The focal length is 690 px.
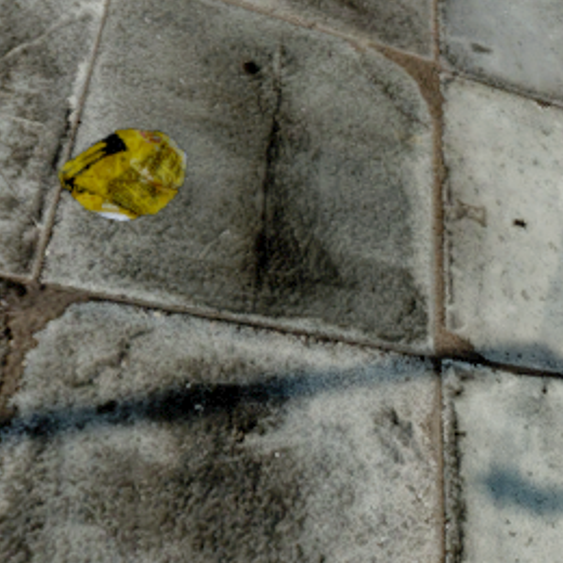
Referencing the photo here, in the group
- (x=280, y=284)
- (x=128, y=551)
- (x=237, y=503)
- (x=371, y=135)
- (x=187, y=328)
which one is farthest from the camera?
(x=371, y=135)

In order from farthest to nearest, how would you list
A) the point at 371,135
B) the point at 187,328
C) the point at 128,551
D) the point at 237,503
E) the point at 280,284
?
the point at 371,135
the point at 280,284
the point at 187,328
the point at 237,503
the point at 128,551

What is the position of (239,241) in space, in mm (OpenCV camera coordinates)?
(-191, -199, 3374)

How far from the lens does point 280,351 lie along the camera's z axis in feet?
10.6

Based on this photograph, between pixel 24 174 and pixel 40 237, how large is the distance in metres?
0.32

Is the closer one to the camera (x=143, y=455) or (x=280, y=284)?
(x=143, y=455)

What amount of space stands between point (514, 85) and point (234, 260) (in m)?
2.34

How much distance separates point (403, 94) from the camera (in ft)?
13.3

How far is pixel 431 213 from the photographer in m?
3.78

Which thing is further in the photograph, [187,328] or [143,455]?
[187,328]

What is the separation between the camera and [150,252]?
3.22 m

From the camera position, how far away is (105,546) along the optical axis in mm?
2720

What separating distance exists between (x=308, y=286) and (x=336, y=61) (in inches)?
57.4

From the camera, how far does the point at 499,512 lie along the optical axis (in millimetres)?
3225

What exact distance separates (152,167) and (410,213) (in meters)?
1.38

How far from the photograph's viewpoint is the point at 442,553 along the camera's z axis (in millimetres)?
3076

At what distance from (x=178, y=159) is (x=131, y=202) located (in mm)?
345

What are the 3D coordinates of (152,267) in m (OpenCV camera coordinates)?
(-0.57, -0.07, 3.20)

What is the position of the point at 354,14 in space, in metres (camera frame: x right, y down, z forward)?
(0.46, -1.65, 4.19)

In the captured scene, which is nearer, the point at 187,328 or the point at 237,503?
the point at 237,503

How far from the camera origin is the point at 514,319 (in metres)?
3.67

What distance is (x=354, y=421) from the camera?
3.19 m

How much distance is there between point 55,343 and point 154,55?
1620mm
